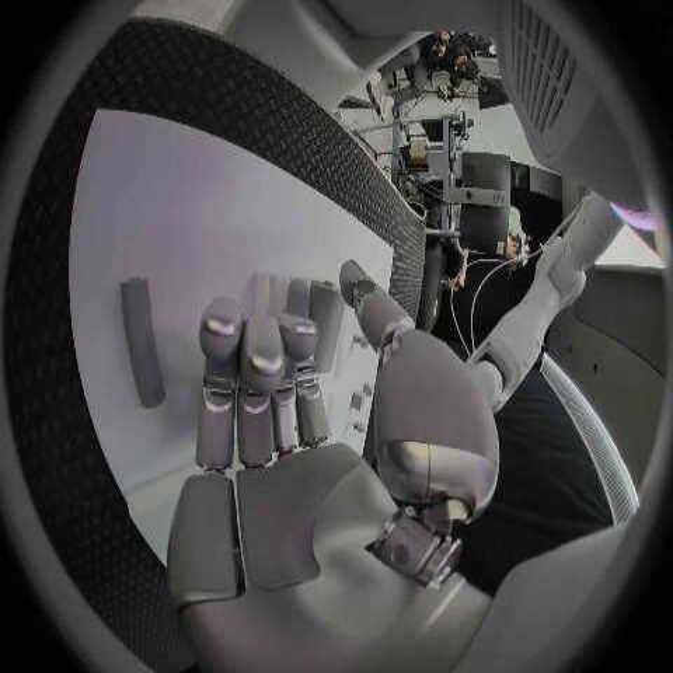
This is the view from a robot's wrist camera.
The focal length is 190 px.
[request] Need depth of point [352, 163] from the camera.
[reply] 19.1 centimeters.
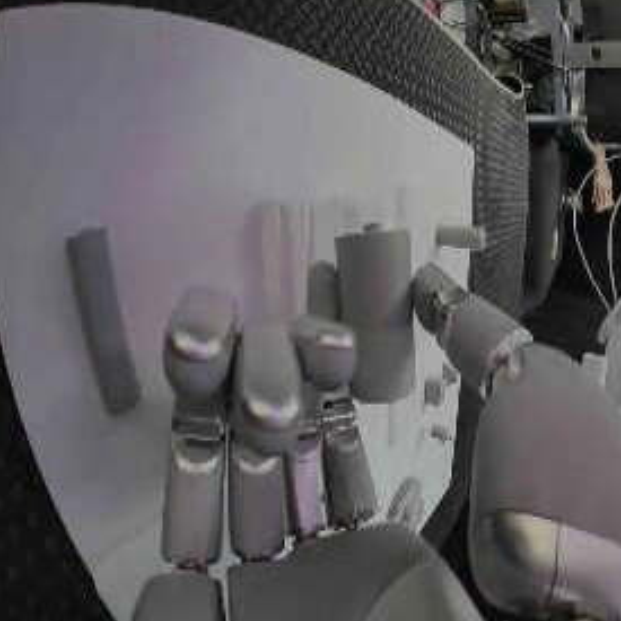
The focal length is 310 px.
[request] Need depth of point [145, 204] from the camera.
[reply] 11.2 centimeters.
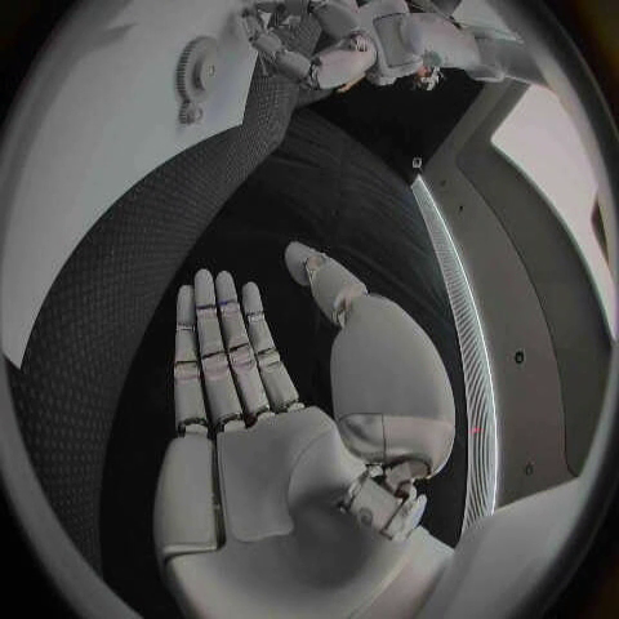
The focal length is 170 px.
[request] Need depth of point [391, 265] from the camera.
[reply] 106.6 centimeters.
